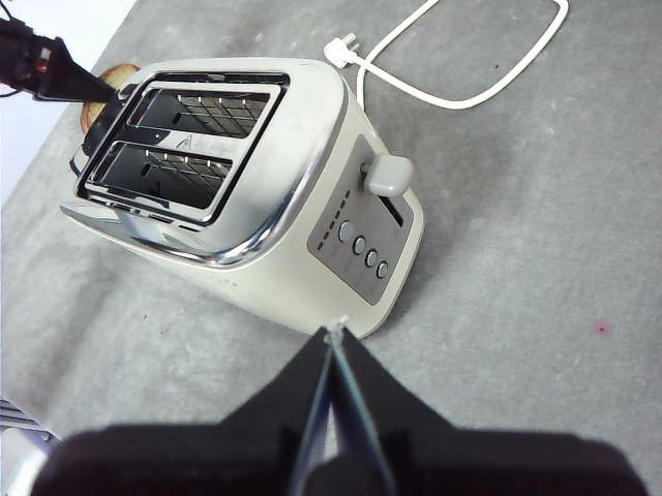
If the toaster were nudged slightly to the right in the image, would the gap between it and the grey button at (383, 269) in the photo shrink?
yes
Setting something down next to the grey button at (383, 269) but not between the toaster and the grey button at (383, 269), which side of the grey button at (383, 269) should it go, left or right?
right
